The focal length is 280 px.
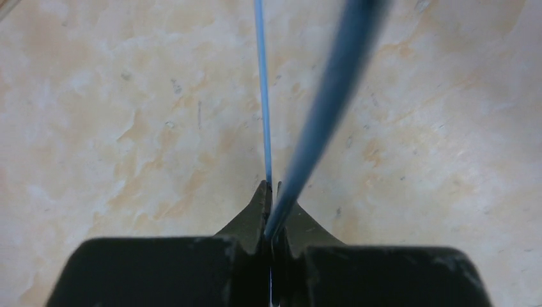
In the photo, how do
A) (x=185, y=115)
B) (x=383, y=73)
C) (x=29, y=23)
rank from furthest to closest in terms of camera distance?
(x=29, y=23) > (x=185, y=115) > (x=383, y=73)

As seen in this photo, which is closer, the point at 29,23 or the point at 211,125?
the point at 211,125

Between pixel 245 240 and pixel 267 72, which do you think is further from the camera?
pixel 267 72

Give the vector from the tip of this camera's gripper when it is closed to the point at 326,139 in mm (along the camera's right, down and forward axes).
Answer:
(31, -28, 17)

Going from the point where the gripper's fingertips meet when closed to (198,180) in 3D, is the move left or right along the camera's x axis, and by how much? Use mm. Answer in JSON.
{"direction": "left", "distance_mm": 50}

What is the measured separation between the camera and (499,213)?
14.9 centimetres

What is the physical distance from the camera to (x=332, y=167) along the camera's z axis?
0.540ft

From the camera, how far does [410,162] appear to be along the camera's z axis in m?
0.16

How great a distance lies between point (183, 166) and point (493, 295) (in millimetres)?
197

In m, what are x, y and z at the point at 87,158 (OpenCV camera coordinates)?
(-0.134, 0.004, 0.195)

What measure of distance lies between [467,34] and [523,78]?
3.7 cm

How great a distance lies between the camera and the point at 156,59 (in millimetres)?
183

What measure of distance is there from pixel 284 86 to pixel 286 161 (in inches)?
1.80

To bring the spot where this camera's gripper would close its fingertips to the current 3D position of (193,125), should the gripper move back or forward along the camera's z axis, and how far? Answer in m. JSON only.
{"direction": "forward", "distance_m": 0.031}

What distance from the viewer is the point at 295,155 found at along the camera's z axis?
0.17 metres

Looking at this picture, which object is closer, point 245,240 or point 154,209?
point 245,240

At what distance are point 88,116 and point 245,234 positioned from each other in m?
0.18

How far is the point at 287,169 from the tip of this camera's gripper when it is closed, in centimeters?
2.4

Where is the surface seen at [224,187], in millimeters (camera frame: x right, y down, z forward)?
(-33, 22, 177)

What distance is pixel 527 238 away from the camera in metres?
0.15

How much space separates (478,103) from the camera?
15.0 centimetres

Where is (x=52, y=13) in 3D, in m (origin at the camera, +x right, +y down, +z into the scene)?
(-0.161, -0.101, 0.197)

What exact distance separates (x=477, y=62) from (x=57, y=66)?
0.27 metres

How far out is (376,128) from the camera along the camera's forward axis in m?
0.16

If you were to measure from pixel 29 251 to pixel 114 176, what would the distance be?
3.72 inches

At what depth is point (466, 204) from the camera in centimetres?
15.2

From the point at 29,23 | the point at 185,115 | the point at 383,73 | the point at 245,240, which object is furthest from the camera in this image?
the point at 29,23
